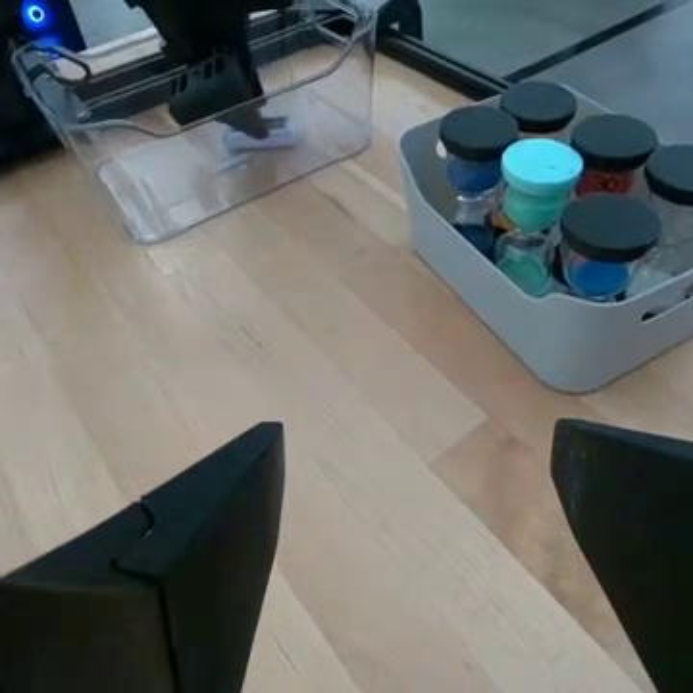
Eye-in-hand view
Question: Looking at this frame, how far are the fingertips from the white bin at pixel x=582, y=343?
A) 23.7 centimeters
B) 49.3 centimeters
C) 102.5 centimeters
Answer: A

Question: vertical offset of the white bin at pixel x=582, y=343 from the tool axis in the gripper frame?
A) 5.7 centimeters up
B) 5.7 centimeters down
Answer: B

